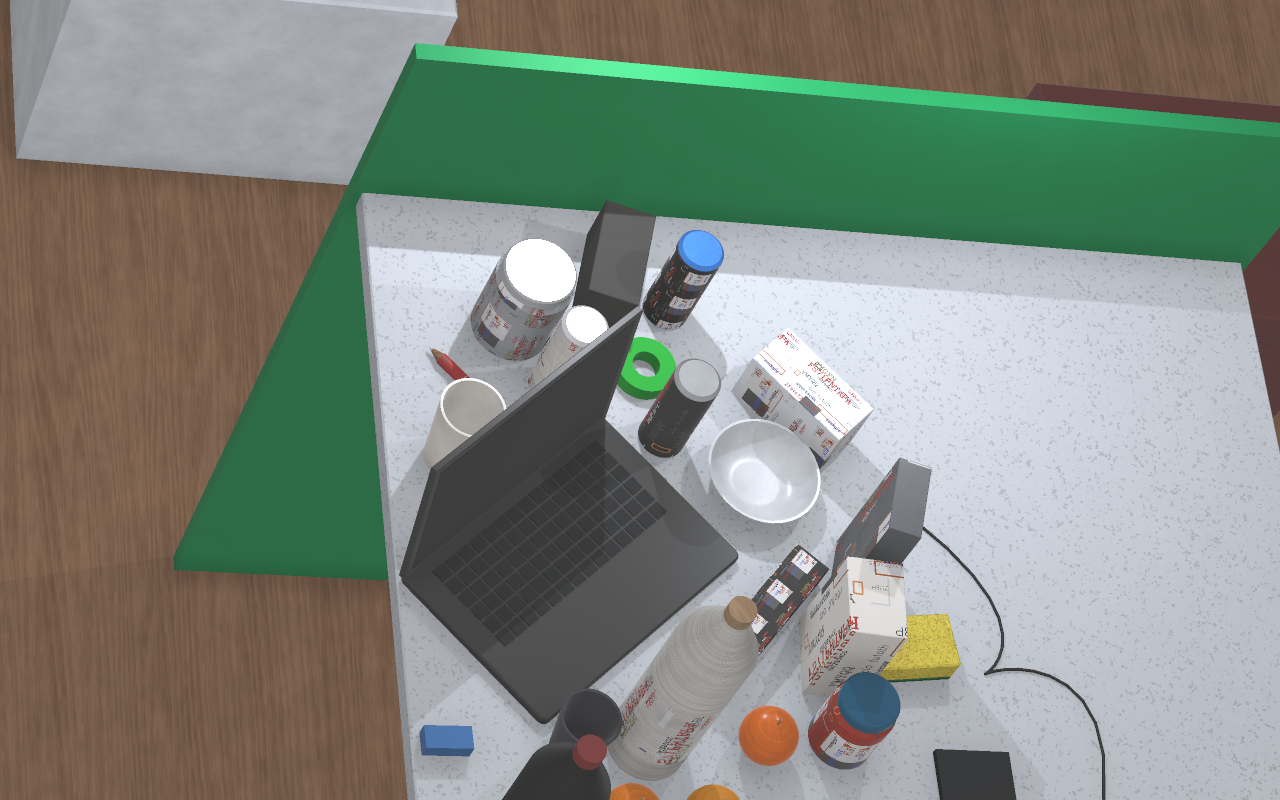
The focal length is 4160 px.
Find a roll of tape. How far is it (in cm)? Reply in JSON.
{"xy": [658, 363], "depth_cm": 458.6}
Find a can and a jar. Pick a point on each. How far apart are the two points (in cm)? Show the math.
Can: at (679, 408), depth ≈ 445.5 cm
Jar: at (854, 720), depth ≈ 433.4 cm
Gap in the image plane ≈ 37.2 cm
Depth gap = 445.5 - 433.4 = 12.1 cm
Distance = √(gap in the image plane² + depth gap²) = √(37.2² + 12.1²) = 39.1 cm
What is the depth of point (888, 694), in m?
4.361
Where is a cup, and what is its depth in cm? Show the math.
Position in the image: (460, 416)
Opposite edges: (427, 437), (490, 385)
Size in pixels = √((490 - 427)² + (437 - 385)²) = 82 px
Actual size ≈ 8.7 cm
Depth = focal length · actual size / size in pixels = 4160 · 8.7 / 82 = 441.4 cm
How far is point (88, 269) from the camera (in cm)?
552.0
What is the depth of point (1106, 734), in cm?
454.6
